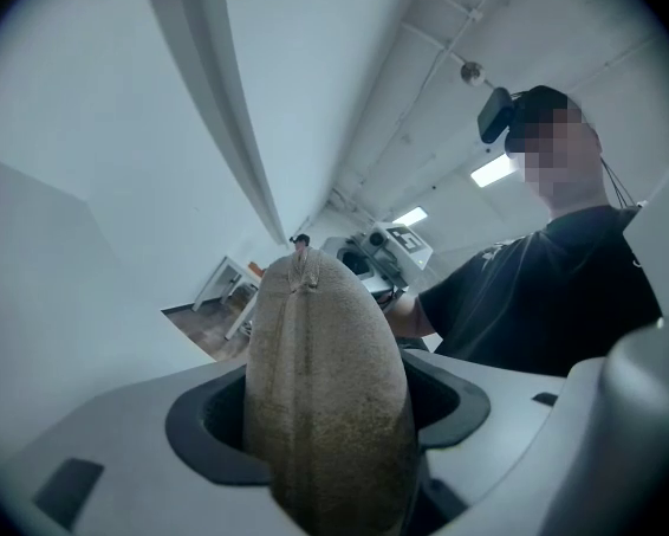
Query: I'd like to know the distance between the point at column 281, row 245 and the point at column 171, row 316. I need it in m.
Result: 2.54 m
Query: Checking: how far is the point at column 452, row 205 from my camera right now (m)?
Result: 2.60 m
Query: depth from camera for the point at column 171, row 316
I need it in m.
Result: 1.32 m
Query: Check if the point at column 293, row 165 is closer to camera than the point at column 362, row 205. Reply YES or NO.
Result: YES
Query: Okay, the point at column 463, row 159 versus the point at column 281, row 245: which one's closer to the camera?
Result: the point at column 463, row 159
